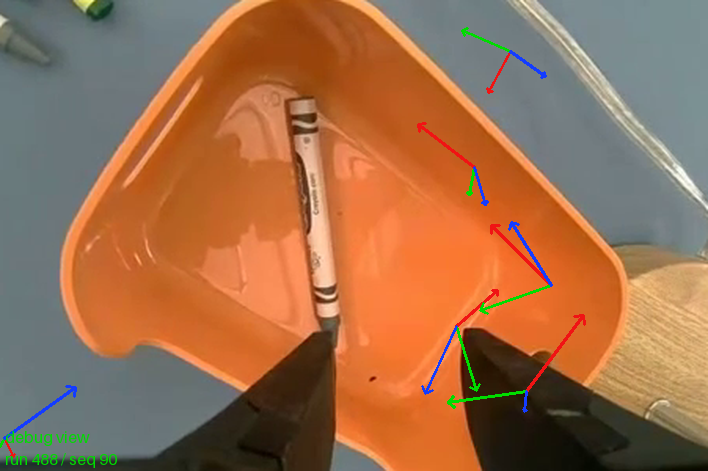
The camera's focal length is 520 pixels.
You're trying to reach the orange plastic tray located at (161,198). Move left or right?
left

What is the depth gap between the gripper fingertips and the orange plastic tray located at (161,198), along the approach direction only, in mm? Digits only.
68

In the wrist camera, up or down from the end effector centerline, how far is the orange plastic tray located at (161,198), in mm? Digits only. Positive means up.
21

